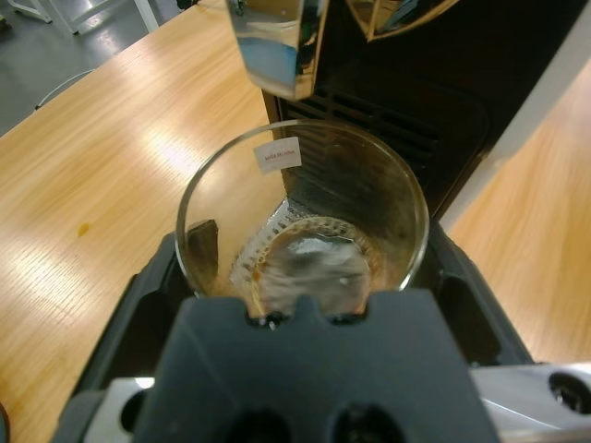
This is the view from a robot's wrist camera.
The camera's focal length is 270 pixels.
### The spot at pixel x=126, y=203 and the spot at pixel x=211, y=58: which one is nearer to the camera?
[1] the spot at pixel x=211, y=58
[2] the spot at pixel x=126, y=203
[2] the spot at pixel x=126, y=203

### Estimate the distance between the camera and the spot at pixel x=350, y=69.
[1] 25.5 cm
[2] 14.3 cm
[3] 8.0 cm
[3] 8.0 cm

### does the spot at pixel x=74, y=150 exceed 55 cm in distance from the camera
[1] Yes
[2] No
[2] No

